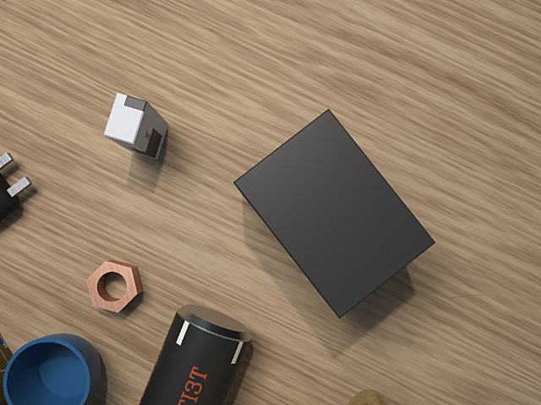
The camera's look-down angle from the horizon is 86 deg.
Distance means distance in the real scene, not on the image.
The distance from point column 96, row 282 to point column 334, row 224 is 7 inches.
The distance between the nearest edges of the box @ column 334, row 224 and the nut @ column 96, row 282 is 4 inches.
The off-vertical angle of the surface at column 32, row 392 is 11 deg.
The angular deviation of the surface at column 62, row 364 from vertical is 90 deg.
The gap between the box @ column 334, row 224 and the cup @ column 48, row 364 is 6 inches.
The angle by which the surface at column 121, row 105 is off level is 0 deg.
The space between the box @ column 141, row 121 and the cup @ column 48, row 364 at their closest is 5 inches.
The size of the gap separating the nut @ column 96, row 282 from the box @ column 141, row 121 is 3 inches.
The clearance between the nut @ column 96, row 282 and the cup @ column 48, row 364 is 1 inch.
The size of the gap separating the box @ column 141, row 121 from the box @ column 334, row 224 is 3 inches.
